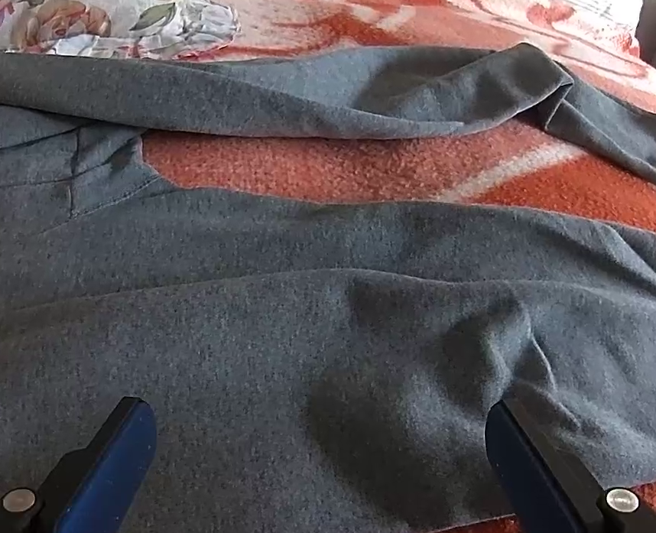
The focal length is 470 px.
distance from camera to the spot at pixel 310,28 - 463 mm
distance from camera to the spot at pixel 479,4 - 619 mm
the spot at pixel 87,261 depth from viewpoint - 220 mm
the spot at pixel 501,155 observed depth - 340 mm
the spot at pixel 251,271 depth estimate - 233 mm
